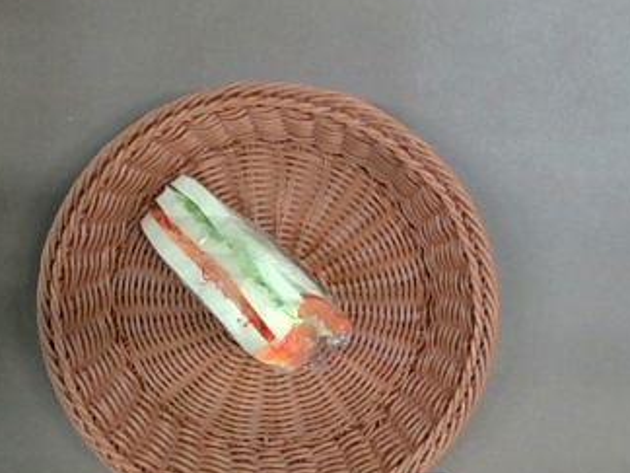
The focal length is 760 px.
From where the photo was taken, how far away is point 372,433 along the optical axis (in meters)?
0.527

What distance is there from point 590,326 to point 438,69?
0.214 metres

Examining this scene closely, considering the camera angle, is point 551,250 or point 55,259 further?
point 551,250

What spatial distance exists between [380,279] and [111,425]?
0.206 m

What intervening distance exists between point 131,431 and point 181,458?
4.0cm

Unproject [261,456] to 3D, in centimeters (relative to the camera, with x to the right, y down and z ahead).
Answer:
(-3.8, 15.4, 53.1)

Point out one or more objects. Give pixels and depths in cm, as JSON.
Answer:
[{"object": "basket", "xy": [127, 411], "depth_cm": 51.6}, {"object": "sandwich", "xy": [245, 275], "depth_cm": 43.1}]

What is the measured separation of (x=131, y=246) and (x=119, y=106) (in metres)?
0.096

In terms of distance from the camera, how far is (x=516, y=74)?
0.518m

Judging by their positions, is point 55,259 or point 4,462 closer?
point 55,259

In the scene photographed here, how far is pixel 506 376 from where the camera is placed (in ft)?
1.804

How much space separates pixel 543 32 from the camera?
20.23 inches

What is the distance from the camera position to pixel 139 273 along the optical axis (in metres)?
0.519

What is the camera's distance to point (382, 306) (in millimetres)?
525

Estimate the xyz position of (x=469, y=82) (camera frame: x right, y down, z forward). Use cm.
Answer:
(10.6, -10.5, 51.8)

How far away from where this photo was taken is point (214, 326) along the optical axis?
52.4cm

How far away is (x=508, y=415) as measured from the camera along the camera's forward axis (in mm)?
554

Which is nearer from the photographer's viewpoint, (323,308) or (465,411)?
(323,308)
